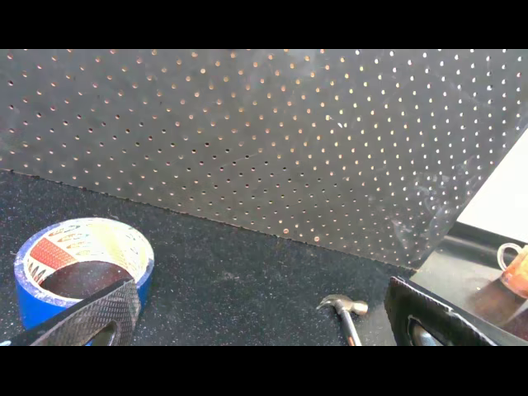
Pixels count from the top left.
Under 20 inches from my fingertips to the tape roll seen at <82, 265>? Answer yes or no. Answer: yes
